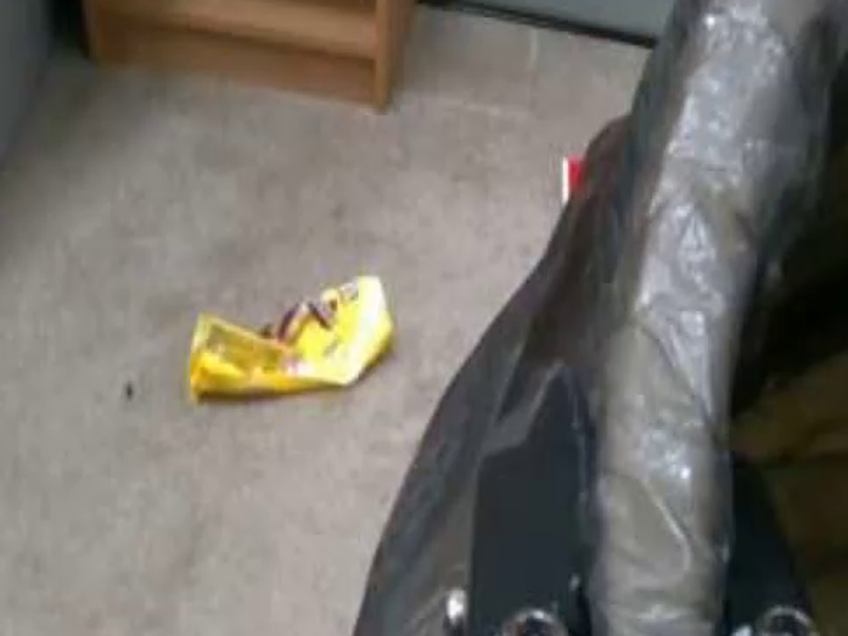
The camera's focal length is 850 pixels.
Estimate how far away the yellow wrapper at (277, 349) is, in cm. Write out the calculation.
Physical size: about 18.0 cm
Opposite edges: (189, 371), (390, 322)
Apparent size = sqrt((390 - 189)^2 + (371 - 322)^2) = 207 px
Distance = focal length * physical size / apparent size = 850 * 18.0 / 207 = 73.9 cm
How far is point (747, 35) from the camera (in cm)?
12.0
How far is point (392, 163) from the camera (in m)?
1.033
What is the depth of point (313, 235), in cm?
92.3
